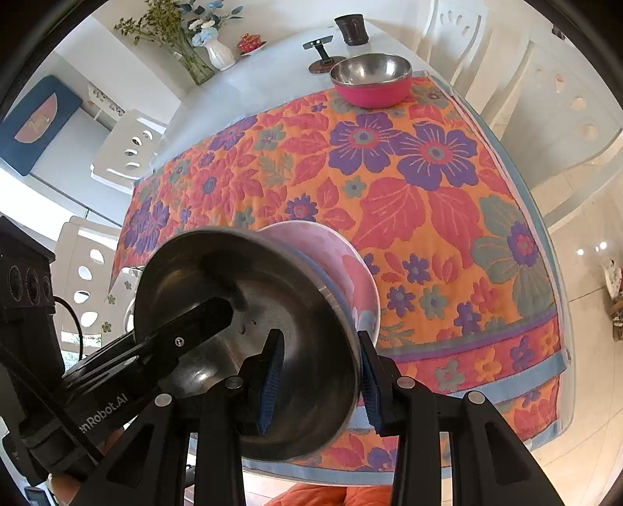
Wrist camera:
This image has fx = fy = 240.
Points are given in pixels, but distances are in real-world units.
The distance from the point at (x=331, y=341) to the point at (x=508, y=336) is 17.0 centimeters.
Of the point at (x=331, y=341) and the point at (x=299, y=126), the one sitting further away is the point at (x=299, y=126).
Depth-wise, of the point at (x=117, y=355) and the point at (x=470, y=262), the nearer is the point at (x=117, y=355).
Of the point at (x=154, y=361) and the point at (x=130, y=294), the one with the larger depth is the point at (x=130, y=294).
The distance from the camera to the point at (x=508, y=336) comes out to 15.6 centimeters.
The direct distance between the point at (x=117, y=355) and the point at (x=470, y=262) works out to 29.4 centimeters.
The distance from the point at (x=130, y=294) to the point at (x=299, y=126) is 38.8 centimeters.
